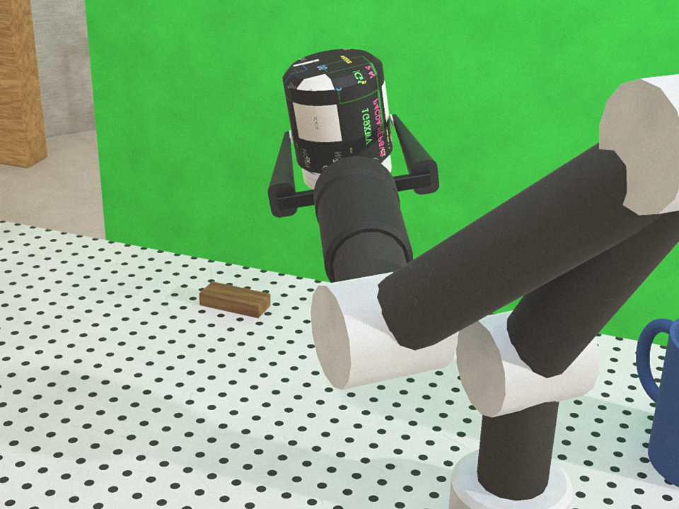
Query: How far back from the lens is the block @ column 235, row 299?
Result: roughly 89.8 centimeters
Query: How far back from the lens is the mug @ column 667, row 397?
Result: roughly 69.5 centimeters
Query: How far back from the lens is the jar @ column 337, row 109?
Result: roughly 78.8 centimeters
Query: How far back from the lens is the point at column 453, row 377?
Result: roughly 81.9 centimeters
